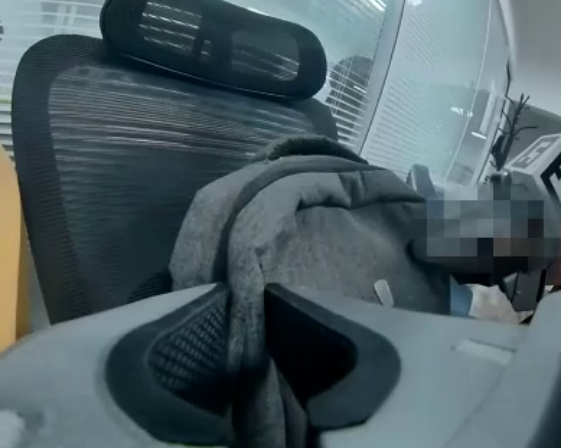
[INFO] camera depth of the spot at (72,115): 14.1 cm.
[INFO] camera depth of the spot at (232,22): 24.0 cm.
[INFO] estimated depth of the spot at (297,29): 29.7 cm.
[INFO] the spot at (319,111) → the spot at (232,22) length: 23.8 cm.
[INFO] the spot at (319,111) observed depth: 40.8 cm.
[INFO] the spot at (341,55) vs the spot at (247,90) farther: The spot at (341,55).
[INFO] dist the spot at (247,90) to the spot at (341,55): 36.1 cm.
